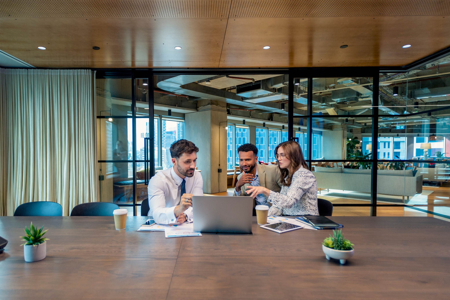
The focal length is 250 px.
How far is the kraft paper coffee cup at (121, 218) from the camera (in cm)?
173.1
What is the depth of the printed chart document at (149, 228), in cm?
174.1
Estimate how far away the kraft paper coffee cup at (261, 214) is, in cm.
183.9
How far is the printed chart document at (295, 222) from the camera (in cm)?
195.5
